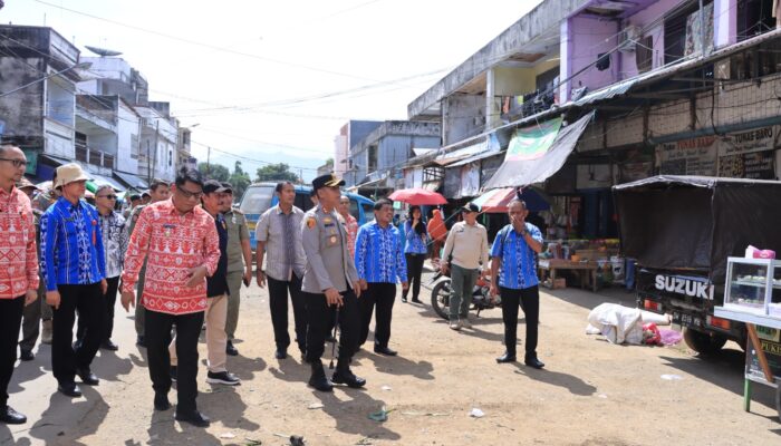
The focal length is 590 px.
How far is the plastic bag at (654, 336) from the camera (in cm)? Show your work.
Endpoints: (653, 323), (653, 345)
Real span ≈ 29.7 cm
Apparent span = 345 − 323 = 22 px
Depth = focal length × real span ÷ apparent span = 590 × 29.7 ÷ 22 = 796.5 cm
